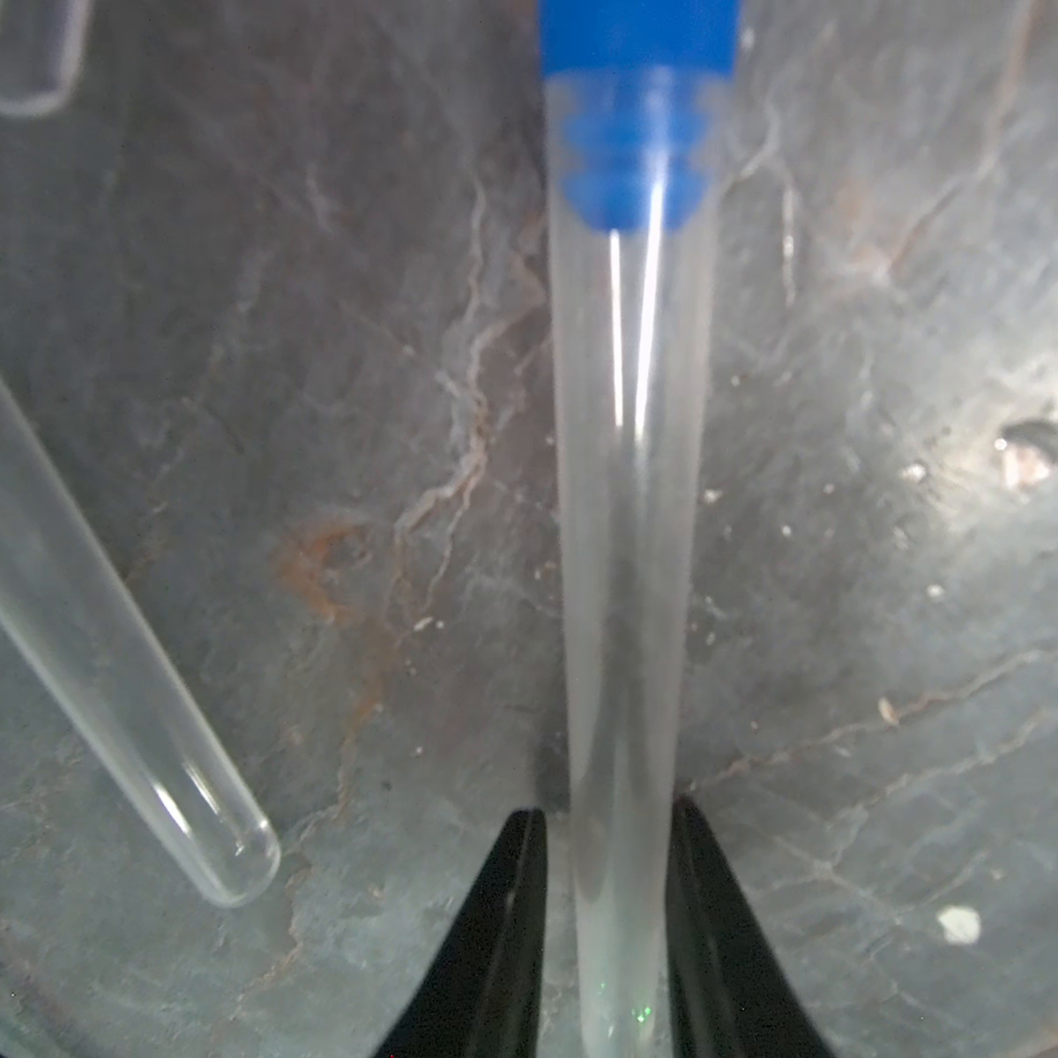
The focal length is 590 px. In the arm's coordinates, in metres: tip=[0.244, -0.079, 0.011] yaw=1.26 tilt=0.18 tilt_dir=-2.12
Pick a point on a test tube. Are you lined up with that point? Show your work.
Test tube: at (153, 747)
Going straight down, the gripper lands at: (602, 848)
Offset right in the picture ≈ -0.087 m
Offset up in the picture ≈ 0.002 m
Picture right, in the arm's axes = (cos(yaw), sin(yaw)) = (cos(1.26), sin(1.26)) = (0.306, 0.952)
Picture up, in the arm's axes = (-sin(yaw), cos(yaw)) = (-0.952, 0.306)
Move = offset right * picture right + offset up * picture up = -0.087 * (0.306, 0.952) + 0.002 * (-0.952, 0.306) = (-0.029, -0.082) m
Goal = tip + move = (0.244, -0.079) + (-0.029, -0.082) = (0.215, -0.161) m
Distance to move = sqrt((-0.029)^2 + (-0.082)^2) = 0.087 m
Lined up (within 0.02 m)? 0.087 >= 0.02, so no
